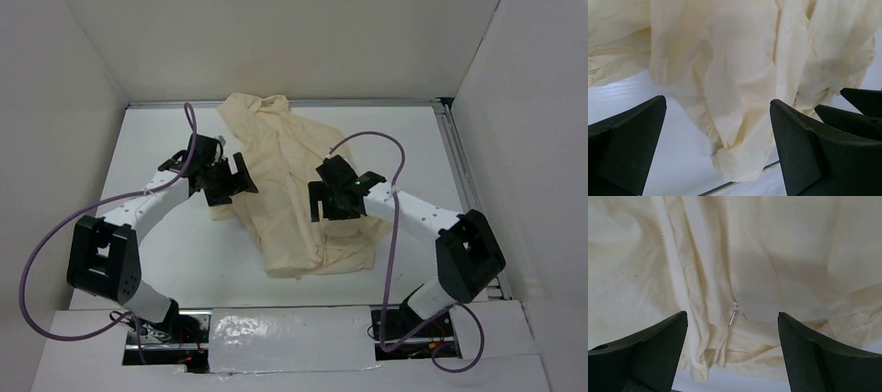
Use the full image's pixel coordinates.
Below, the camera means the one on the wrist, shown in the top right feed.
The left/right gap between the gripper fingers and the sleeve located at (601, 48) measures 11.1 cm left.
Ignoring sideways offset, the sleeve located at (601, 48) is ahead of the fingertips along the tool axis by 5.6 cm.
